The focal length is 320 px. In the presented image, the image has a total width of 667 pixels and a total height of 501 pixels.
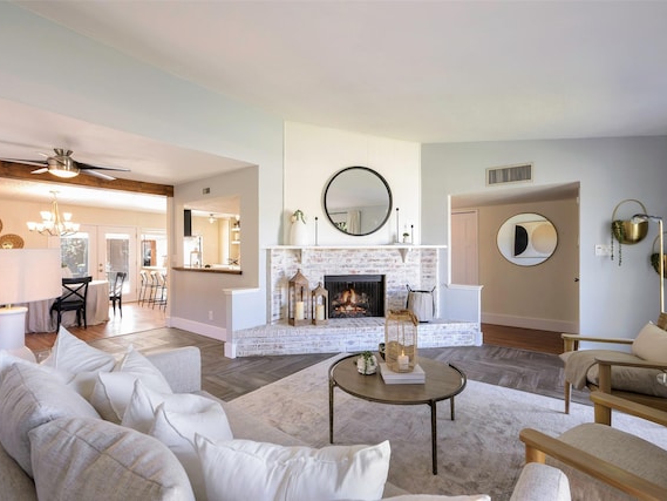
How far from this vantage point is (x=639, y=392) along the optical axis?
2032 millimetres

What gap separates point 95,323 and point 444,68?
6.46m

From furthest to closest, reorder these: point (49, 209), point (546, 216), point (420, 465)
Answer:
point (49, 209) > point (546, 216) > point (420, 465)

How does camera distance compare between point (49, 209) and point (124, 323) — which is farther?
point (49, 209)

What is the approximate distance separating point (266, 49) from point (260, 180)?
5.52ft

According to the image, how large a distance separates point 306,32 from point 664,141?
4154mm

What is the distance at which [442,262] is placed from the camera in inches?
177

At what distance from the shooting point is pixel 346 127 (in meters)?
4.18

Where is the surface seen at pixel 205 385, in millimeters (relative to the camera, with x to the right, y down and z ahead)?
(-1181, 1246, 3007)

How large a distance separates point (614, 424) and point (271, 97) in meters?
4.12

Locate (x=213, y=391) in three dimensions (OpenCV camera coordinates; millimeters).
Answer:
(-1067, 1255, 2902)

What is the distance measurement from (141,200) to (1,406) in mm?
6524

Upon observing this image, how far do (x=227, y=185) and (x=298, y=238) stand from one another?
1.27 metres

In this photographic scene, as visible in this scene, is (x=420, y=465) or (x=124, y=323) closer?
(x=420, y=465)

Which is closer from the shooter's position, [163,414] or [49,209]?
[163,414]

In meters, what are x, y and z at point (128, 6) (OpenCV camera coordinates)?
(-1.39, -1.66, 2.22)

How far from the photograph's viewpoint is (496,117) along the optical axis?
3.52m

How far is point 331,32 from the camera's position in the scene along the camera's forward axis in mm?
2320

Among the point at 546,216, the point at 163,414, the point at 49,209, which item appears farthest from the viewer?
the point at 49,209

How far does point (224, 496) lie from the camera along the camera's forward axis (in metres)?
0.74

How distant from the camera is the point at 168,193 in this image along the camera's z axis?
5224mm

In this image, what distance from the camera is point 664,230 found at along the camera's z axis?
3550 millimetres

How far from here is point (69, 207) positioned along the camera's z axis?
7.16 m
